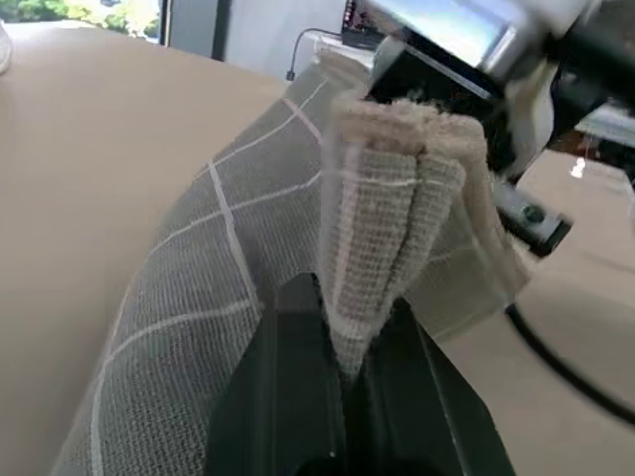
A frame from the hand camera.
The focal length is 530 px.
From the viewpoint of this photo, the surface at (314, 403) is 6.1cm away.
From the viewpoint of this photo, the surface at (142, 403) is 8.9cm away.
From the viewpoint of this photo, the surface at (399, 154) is 6.7cm away.
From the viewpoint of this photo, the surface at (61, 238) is 24.3cm away.
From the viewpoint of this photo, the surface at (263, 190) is 14.4cm away.
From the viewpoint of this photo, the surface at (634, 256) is 39.7cm away.
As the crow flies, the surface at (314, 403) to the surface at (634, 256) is 40.5cm.
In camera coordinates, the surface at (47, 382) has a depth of 17.1cm.
